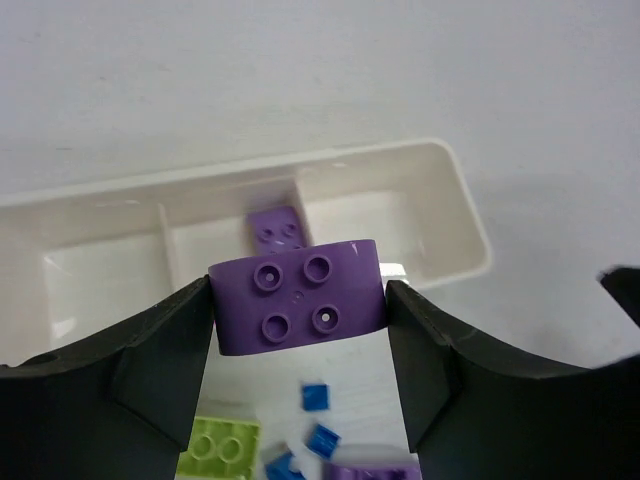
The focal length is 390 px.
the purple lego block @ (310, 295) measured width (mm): 31
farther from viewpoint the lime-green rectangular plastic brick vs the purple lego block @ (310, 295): lime-green rectangular plastic brick
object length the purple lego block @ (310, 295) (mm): 59
